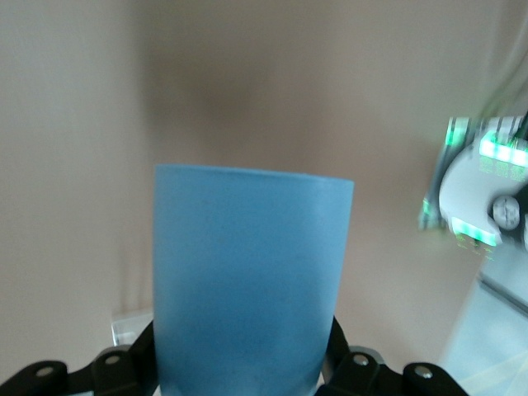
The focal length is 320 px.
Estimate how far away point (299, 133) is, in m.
0.406
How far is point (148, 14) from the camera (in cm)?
29.8
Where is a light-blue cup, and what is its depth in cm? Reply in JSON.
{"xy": [250, 242], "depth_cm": 9.0}
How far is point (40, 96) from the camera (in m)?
0.293
